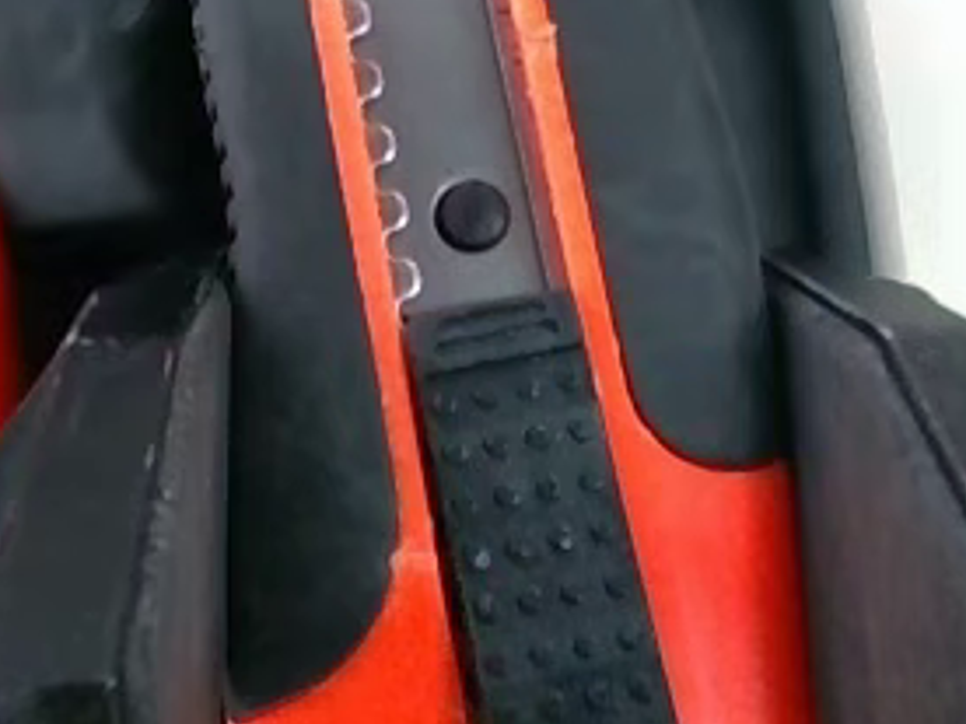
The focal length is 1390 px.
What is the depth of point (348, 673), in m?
0.089
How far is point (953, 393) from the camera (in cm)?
7.7
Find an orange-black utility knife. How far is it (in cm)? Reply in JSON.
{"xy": [509, 571], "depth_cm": 8.9}
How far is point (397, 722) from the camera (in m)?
0.088
